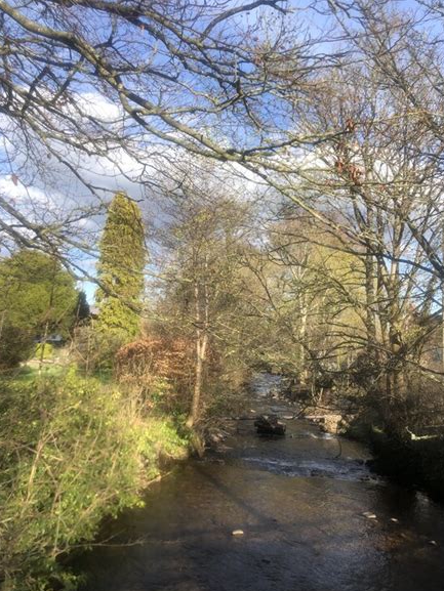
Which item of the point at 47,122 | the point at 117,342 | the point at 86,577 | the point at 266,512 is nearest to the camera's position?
the point at 47,122

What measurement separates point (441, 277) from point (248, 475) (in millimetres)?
7405

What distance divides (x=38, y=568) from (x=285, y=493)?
6.25 meters

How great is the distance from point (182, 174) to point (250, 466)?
9094 millimetres

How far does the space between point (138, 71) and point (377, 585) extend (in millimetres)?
6904

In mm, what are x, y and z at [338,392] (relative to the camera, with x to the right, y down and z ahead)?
(2676, 2231, 11689)

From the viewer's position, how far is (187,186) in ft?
18.8

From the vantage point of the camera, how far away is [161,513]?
8940 mm

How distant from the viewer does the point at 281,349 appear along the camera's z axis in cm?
1105

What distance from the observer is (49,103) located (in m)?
4.90

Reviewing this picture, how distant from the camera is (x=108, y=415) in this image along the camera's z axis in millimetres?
7575

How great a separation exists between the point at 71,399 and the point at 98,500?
1.29m

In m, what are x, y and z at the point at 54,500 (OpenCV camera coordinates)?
(-1.84, 2.25, 5.60)

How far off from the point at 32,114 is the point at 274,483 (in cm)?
907

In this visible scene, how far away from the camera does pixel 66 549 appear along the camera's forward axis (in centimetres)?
553

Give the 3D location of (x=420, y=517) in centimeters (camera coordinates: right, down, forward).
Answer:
(372, 416, 950)

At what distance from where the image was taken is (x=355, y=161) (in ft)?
17.4

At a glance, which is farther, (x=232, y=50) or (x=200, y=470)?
(x=200, y=470)

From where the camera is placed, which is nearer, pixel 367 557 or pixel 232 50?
pixel 232 50

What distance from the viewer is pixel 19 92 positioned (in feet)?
15.2

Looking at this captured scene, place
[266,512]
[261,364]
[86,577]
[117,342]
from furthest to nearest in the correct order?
1. [117,342]
2. [261,364]
3. [266,512]
4. [86,577]

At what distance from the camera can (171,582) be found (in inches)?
258

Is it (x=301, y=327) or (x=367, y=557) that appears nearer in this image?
(x=367, y=557)
